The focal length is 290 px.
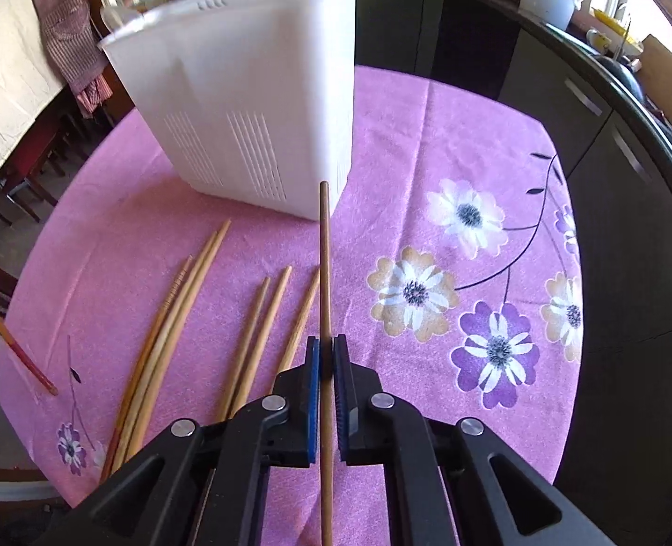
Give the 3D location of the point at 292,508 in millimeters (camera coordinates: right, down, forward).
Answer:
(-24, 142, 130)

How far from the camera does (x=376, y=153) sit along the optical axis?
0.782 feet

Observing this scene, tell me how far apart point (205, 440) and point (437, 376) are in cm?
14.1

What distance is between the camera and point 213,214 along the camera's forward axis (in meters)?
0.215

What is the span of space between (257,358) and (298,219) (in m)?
0.105

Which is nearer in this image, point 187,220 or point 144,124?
point 187,220

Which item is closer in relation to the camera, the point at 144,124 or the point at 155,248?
the point at 155,248

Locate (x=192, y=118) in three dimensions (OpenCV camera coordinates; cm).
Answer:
(-8.2, -9.1, 13.4)

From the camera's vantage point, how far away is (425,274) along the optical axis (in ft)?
0.627

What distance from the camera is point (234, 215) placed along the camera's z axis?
0.214 meters

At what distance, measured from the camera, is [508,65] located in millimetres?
583

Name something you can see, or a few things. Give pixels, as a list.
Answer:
- checked apron (71, 19)
- thinner brown wooden chopstick (325, 259)

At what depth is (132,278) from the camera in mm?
194

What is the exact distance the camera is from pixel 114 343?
17.1cm

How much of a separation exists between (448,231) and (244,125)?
0.517ft

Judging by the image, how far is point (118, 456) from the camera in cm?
13.3

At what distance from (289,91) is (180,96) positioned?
6.8 cm

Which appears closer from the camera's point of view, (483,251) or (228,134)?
(228,134)
